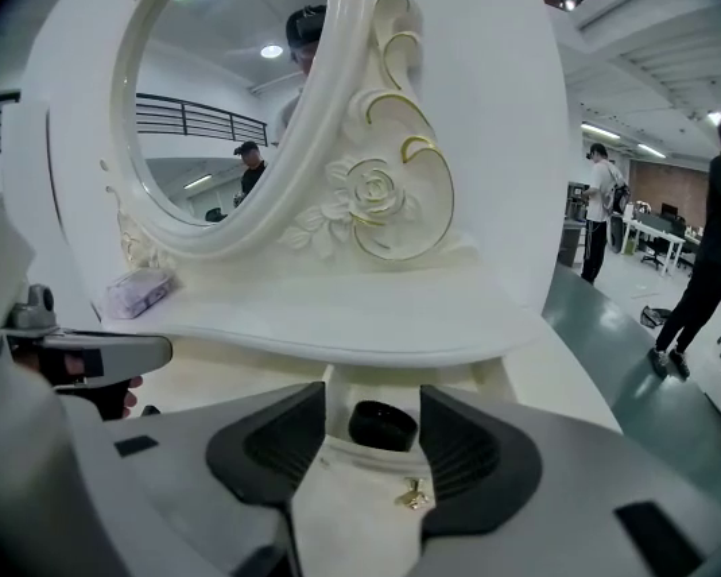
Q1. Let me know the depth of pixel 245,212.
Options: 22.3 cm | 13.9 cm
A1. 22.3 cm

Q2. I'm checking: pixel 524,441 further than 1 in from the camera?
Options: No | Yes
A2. Yes

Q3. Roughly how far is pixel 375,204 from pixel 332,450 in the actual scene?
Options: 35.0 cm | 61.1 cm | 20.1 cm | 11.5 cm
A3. 20.1 cm

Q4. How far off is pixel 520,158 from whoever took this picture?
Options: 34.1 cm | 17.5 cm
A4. 17.5 cm

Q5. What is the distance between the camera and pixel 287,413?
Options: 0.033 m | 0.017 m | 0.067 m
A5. 0.067 m

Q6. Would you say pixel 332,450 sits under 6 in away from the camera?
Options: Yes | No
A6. Yes

